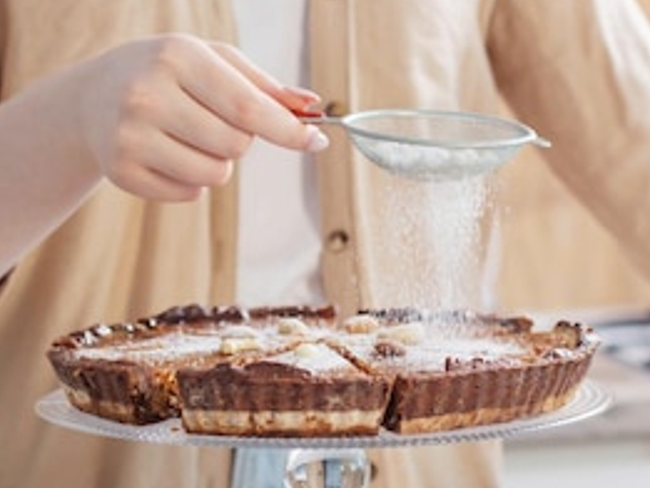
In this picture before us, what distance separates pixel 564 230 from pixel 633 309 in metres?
0.15

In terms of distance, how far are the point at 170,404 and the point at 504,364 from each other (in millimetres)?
190

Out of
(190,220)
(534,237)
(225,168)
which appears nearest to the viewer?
(225,168)

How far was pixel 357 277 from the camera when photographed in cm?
163

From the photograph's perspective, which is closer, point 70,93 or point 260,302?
point 70,93

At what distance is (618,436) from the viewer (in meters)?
2.38

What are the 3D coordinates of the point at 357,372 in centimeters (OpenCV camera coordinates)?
(2, 7, 119)

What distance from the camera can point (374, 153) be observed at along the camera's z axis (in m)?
1.26

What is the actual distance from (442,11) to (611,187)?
0.63ft

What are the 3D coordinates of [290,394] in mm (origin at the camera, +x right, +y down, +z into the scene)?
(-19, 81, 1157)

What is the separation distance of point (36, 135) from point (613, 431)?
1.23 m

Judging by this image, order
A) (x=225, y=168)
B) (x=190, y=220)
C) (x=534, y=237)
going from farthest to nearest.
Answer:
(x=534, y=237)
(x=190, y=220)
(x=225, y=168)

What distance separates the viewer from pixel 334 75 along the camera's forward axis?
1637 millimetres

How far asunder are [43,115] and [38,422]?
0.40m

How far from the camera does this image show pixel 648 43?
170 centimetres

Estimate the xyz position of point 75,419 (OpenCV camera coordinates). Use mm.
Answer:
(-136, 96, 1180)

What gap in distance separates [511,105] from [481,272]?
0.75 feet

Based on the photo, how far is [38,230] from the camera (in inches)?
53.1

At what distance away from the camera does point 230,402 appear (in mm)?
1165

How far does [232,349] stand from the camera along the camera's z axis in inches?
49.5

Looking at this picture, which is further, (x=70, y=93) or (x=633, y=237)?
(x=633, y=237)

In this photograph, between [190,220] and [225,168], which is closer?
[225,168]

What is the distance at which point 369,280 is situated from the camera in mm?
1634
